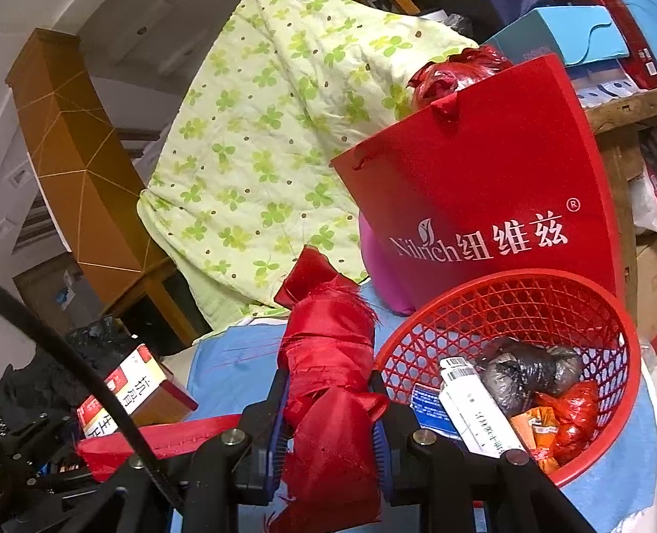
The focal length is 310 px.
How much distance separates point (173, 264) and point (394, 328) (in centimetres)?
115.1

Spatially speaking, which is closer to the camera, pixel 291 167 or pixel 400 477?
pixel 400 477

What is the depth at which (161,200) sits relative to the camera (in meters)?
1.279

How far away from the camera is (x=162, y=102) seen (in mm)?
2994

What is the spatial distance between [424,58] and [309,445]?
0.712m

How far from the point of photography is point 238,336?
946 millimetres

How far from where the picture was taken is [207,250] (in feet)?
4.061

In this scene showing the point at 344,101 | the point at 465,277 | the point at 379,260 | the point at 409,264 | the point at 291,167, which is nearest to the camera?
the point at 465,277

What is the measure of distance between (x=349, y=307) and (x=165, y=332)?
1.371 m

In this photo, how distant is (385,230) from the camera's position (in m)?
0.437

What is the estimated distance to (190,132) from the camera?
1.201 meters

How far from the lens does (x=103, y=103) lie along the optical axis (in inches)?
85.02

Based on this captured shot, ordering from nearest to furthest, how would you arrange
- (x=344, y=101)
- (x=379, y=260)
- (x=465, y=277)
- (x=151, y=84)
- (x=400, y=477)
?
1. (x=400, y=477)
2. (x=465, y=277)
3. (x=379, y=260)
4. (x=344, y=101)
5. (x=151, y=84)

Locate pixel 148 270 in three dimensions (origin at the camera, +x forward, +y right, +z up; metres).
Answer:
(1.187, -0.777, -0.004)

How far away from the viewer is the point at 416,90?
0.472 m

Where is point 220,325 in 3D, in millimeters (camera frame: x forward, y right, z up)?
(1363, -498, -265)

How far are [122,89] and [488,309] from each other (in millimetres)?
3438

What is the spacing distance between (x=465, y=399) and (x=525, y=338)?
14.0cm

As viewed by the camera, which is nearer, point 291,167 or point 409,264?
point 409,264

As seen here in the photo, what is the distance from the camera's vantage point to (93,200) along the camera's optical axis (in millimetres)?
1091

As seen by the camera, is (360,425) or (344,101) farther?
(344,101)

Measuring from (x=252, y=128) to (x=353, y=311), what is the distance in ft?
3.973

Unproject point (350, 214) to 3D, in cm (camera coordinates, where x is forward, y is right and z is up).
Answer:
(113.9, 8.0, 19.2)
